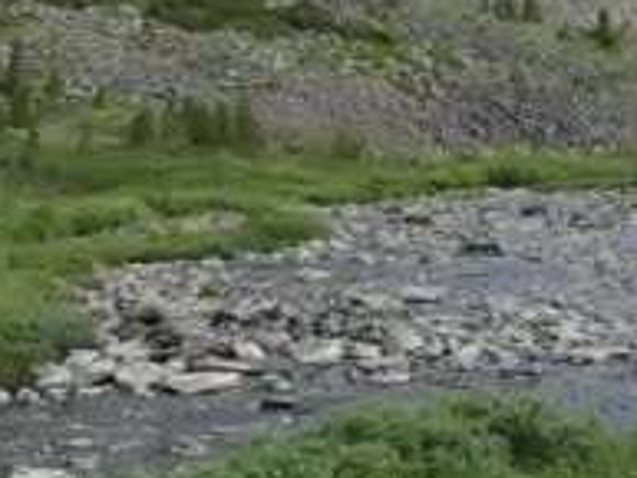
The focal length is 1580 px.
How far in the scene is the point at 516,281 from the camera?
1673 inches

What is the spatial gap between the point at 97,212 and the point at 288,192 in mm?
13970

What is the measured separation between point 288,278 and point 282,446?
24.3 metres

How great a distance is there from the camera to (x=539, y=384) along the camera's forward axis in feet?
93.2

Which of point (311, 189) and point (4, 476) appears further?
point (311, 189)

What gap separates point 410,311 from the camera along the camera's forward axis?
3679 centimetres

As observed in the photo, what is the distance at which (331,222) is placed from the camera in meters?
58.9

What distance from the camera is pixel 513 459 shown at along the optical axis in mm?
19587

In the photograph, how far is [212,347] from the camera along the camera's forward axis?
32185 millimetres

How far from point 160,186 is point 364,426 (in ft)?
169

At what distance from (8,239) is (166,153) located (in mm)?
28546

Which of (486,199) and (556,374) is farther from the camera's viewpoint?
(486,199)

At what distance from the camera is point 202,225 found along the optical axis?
188 ft

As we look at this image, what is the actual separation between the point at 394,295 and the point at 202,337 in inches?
292

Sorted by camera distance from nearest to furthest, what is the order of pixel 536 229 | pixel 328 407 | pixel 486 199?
pixel 328 407, pixel 536 229, pixel 486 199

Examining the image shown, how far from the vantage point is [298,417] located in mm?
26257

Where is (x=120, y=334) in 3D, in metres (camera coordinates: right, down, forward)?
(-4.24, 2.06, 34.65)

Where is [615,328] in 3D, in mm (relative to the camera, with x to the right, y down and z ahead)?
(6525, 1964, 34328)

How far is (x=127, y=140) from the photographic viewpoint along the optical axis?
8109cm

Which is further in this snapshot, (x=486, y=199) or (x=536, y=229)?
(x=486, y=199)

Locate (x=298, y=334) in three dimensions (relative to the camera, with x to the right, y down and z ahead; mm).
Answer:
(-401, 2031, 33738)

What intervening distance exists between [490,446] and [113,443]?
7.79 metres

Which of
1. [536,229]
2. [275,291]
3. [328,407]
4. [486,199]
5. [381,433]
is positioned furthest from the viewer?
[486,199]
